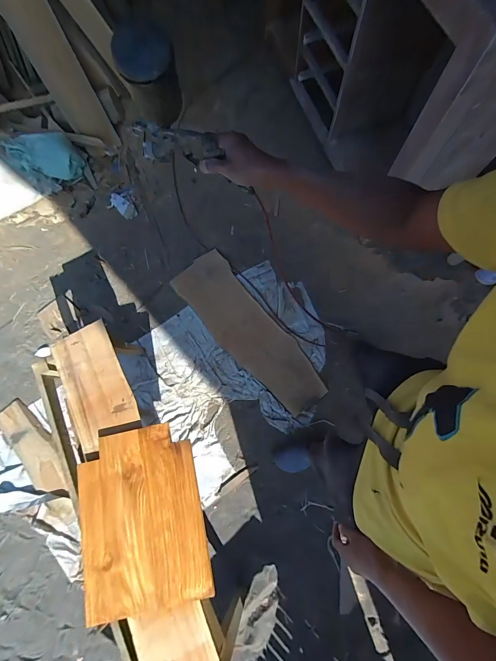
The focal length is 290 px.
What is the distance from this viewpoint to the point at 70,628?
3.839 feet

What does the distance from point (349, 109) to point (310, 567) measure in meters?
1.903

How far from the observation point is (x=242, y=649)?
3.725 feet

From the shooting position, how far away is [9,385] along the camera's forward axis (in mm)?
1452

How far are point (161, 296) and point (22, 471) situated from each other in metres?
1.025

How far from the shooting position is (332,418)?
133.4cm

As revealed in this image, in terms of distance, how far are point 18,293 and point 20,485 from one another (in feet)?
3.149

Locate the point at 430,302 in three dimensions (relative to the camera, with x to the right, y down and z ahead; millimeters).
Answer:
(856, -133, 1381)

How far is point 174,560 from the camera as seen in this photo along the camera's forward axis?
2.764 feet

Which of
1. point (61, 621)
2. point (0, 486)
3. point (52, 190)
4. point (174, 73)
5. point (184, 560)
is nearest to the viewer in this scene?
point (174, 73)

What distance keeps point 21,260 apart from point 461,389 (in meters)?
2.058

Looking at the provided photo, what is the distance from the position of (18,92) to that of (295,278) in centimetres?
205.0

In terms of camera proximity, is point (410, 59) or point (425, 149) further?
point (410, 59)

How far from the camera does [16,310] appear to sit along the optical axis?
1.564m

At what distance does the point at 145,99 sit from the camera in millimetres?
439

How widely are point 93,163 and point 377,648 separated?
2699mm

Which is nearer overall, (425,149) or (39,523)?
(425,149)

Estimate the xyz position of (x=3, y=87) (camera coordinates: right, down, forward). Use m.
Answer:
(-1.451, -1.448, 1.750)

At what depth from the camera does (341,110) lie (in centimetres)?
123.8

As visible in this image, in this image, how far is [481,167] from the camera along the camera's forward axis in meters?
1.059

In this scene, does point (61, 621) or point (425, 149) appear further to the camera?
point (61, 621)

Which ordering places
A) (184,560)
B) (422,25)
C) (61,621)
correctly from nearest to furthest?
(184,560) → (422,25) → (61,621)

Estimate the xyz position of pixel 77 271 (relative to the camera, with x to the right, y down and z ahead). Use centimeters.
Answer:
(-93.6, -32.1, 161.3)
